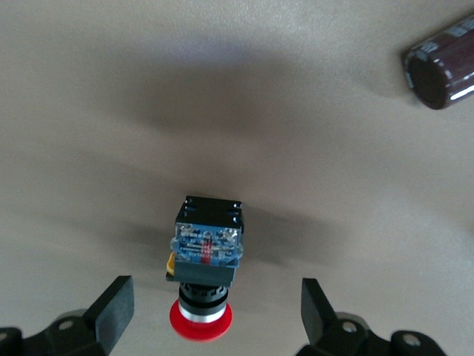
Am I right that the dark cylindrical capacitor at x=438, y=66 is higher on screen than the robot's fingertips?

Yep.

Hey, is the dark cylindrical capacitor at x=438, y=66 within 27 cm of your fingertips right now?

Yep.

